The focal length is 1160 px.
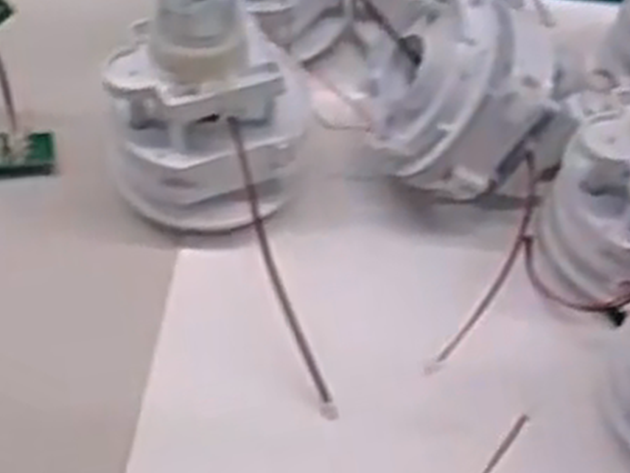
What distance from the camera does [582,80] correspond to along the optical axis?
1.349 feet

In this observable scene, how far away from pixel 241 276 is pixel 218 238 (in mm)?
20

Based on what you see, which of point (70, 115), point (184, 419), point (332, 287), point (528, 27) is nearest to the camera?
point (184, 419)

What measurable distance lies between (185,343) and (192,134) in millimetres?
69

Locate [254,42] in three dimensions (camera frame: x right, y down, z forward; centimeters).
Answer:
(-2.0, -6.4, 38.5)

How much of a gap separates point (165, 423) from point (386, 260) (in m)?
0.102

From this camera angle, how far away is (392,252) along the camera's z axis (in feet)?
1.351

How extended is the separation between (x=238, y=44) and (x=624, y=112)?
0.128 metres

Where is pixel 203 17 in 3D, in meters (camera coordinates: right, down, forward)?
(-0.036, -0.069, 0.367)

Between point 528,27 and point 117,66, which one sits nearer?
point 117,66

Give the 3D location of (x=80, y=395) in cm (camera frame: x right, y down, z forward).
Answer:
(-7.4, 5.0, 36.6)

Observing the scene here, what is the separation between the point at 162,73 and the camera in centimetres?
37.8

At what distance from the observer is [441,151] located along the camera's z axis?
1.278 feet

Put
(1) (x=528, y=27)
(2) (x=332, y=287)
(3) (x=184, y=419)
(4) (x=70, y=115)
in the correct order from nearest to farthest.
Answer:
1. (3) (x=184, y=419)
2. (2) (x=332, y=287)
3. (4) (x=70, y=115)
4. (1) (x=528, y=27)

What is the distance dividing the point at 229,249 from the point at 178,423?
0.076m

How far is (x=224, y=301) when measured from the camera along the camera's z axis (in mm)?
388

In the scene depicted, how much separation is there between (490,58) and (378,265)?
0.269 feet

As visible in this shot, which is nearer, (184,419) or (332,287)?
(184,419)

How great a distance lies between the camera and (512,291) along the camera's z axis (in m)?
0.414

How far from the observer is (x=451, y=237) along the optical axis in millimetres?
425

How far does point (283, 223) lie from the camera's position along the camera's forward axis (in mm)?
416

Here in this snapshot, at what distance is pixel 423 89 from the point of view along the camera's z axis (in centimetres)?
39.8

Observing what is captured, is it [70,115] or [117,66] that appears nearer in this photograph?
[117,66]
